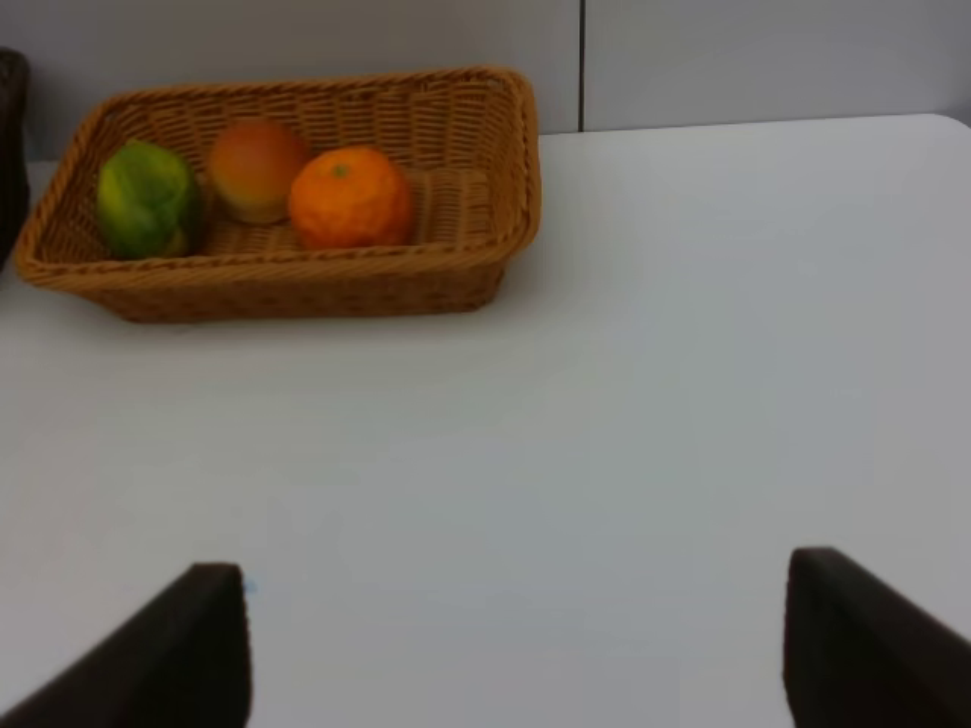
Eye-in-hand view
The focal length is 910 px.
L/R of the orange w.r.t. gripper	left
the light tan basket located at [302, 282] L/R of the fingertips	left
